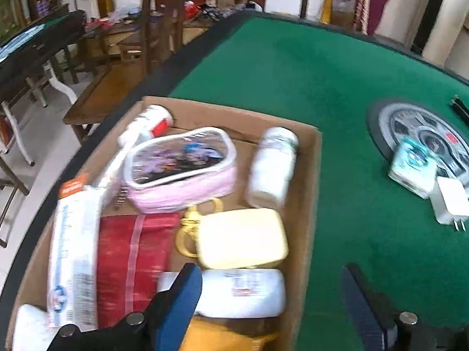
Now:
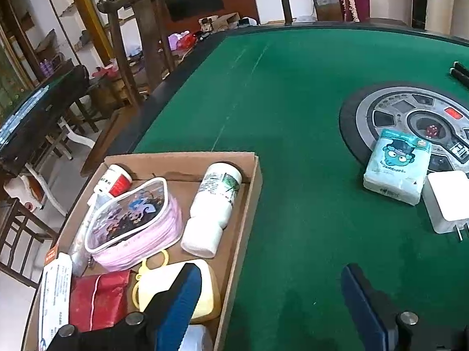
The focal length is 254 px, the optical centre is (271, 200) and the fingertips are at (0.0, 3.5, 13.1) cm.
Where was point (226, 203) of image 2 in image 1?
[291, 164]
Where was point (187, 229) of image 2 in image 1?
[252, 181]
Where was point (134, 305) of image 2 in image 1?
[182, 253]
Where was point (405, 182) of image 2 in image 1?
[421, 179]
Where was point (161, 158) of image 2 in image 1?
[216, 110]
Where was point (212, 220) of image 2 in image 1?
[280, 176]
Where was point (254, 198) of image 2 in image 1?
[318, 165]
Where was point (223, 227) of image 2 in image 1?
[289, 184]
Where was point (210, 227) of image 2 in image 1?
[278, 182]
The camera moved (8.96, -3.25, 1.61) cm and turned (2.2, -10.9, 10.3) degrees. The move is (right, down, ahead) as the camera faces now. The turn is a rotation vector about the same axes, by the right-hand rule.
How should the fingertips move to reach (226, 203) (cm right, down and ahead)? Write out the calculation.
Match in image 1: (291, 164)
Lens distortion: small
Without the rotation = (291, 164) rotated by (-2.2, 10.9, -10.3) degrees = (334, 165)
Parallax in x = 334 - 226 = 108 px
Pixels from centre = 334 - 271 = 63 px
Depth = (focal length * move right - pixels from centre * move ahead) / parallax = (254 * 8.96 - 63 * 1.61) / 108 = (2275.84 - 101.43) / 108 = 2174.41 / 108 = 20.1 cm
Right of the camera = (x - centre x) * depth / focal length = (226 - 271) * 20.1 / 254 = -3.6 cm
Down from the camera = (y - centre y) * depth / focal length = (203 - 200) * 20.1 / 254 = 0.2 cm
Offset = (right, down, depth) - fingertips = (-3.6, 0.2, 20.1) - (0.0, 3.5, 13.1) = (-3.6, -3.3, 7.0) cm
Is that point where the fingertips would close? no
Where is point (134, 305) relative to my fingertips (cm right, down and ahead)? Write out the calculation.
Match in image 1: (182, 253)
Lens distortion: too large to triangulate
Estimated depth ≈ 17.9 cm
Right of the camera ≈ -11.6 cm
Down from the camera ≈ 8.9 cm
Offset = (right, down, depth) - fingertips = (-11.6, 8.9, 17.9) - (0.0, 3.5, 13.1) = (-11.6, 5.4, 4.8) cm
Is that point where the fingertips would close? no
